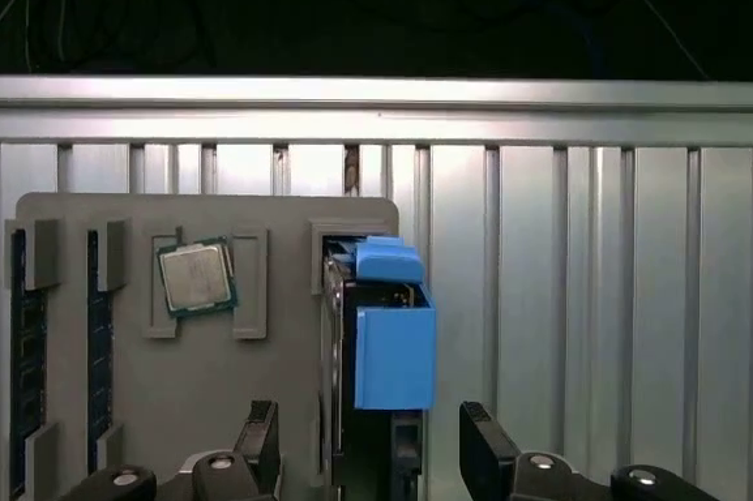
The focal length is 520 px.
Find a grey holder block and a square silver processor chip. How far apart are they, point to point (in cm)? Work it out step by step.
Grey holder block: at (251, 243), depth ≈ 27.3 cm
Square silver processor chip: at (195, 269), depth ≈ 26.8 cm
Offset across the image ≈ 3.1 cm
Depth offset = 27.3 - 26.8 = 0.5 cm
Distance = √(offset across the image² + depth offset²) = √(3.1² + 0.5²) = 3.1 cm
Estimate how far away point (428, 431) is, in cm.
29.5
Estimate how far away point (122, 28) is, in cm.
108.8
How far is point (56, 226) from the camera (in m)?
0.274
